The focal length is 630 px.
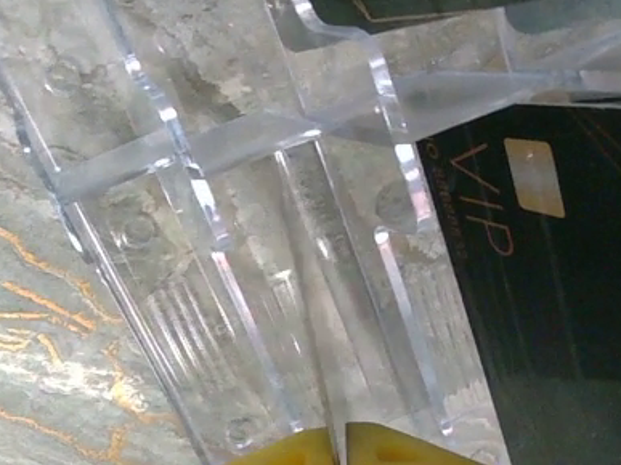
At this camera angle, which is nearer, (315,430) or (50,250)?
(315,430)

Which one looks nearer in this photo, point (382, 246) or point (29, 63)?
point (29, 63)

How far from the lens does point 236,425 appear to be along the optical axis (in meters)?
0.167

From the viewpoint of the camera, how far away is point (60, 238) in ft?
0.465

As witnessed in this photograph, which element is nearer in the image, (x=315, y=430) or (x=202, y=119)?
(x=315, y=430)

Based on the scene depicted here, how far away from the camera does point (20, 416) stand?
6.02 inches

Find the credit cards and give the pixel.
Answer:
(607,364)

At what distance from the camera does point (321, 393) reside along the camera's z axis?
6.64 inches

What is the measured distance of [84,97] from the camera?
134mm

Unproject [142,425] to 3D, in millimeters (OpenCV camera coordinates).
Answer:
(-42, 49, 161)

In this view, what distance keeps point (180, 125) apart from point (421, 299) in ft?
0.251

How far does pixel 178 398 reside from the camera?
161 mm

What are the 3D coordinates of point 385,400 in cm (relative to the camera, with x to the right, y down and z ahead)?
(2.1, 4.7, 17.5)

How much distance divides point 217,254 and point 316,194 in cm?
2.8

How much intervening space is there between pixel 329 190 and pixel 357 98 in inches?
0.89

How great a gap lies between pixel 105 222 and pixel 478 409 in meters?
0.117

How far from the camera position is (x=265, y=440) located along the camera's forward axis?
0.559 feet

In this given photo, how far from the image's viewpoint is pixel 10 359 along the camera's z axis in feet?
0.486
